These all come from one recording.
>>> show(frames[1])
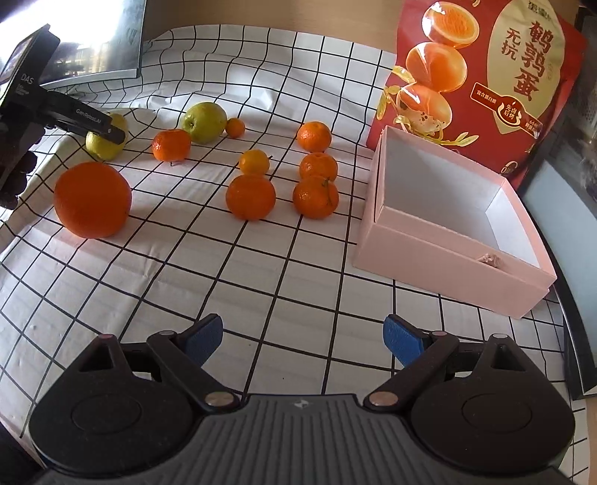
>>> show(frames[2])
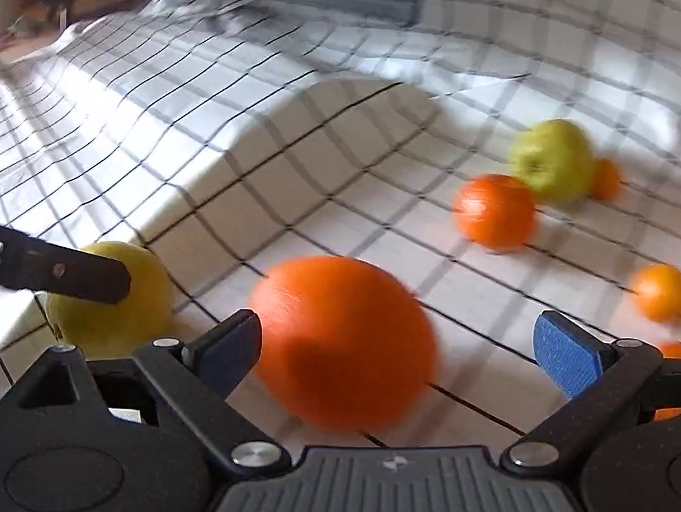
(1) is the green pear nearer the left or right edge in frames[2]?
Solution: right
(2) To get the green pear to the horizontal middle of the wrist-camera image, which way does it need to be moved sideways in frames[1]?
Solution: right
